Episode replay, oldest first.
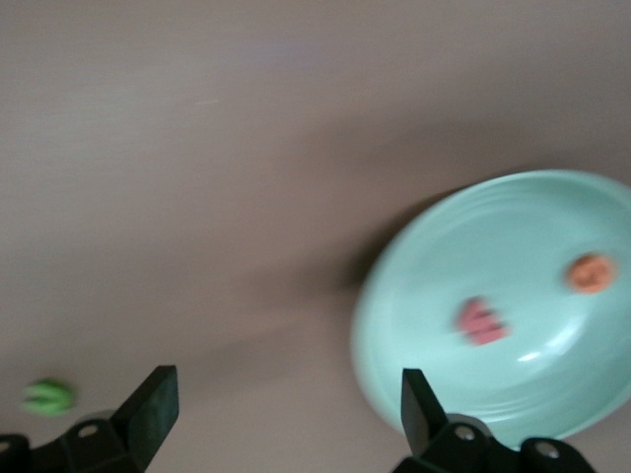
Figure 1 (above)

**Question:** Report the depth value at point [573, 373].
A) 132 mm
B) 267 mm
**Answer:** B

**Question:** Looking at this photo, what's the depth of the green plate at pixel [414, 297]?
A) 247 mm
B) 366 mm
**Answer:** A

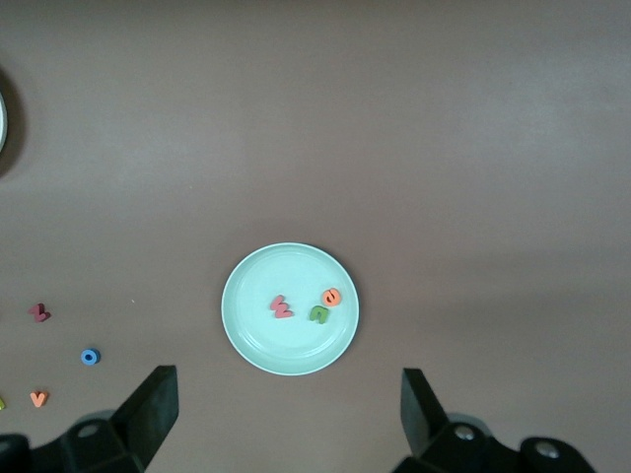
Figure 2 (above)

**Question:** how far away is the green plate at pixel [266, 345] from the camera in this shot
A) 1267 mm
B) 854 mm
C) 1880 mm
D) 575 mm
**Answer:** D

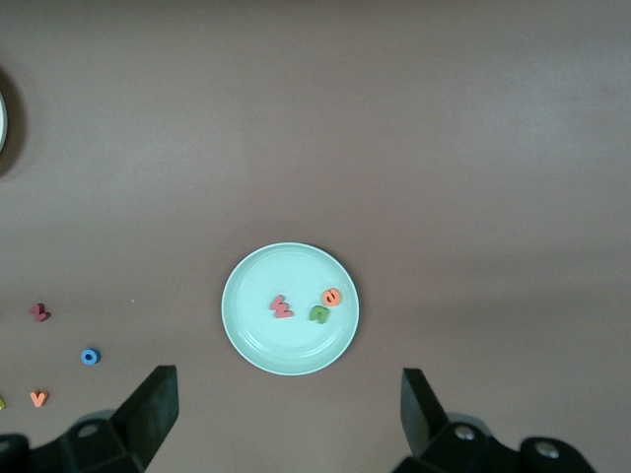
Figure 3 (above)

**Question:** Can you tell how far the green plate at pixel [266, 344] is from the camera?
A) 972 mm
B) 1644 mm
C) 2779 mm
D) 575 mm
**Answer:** D

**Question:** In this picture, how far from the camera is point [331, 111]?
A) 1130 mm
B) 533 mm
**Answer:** B

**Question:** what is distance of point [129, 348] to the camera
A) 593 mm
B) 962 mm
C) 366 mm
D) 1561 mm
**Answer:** A

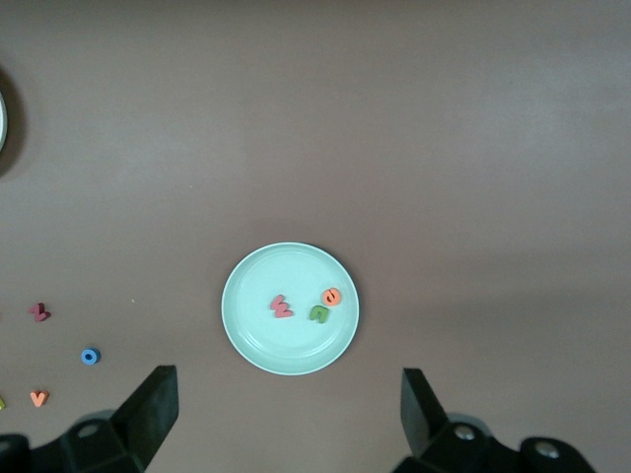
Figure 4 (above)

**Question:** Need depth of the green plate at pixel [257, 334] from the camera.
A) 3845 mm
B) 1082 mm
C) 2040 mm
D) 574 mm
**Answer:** D

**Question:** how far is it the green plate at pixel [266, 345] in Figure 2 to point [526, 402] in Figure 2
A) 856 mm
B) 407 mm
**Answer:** B

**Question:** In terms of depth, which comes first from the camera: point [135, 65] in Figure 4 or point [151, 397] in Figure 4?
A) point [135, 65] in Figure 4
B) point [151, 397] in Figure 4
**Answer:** B

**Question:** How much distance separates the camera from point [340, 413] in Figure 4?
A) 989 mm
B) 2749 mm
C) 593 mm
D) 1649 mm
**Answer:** C

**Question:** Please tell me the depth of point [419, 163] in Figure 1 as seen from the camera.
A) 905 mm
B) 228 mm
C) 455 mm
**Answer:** B

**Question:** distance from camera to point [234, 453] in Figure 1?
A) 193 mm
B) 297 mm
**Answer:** B

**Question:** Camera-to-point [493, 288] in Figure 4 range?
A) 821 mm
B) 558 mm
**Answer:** B

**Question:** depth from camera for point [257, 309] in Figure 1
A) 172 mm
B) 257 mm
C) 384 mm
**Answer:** B

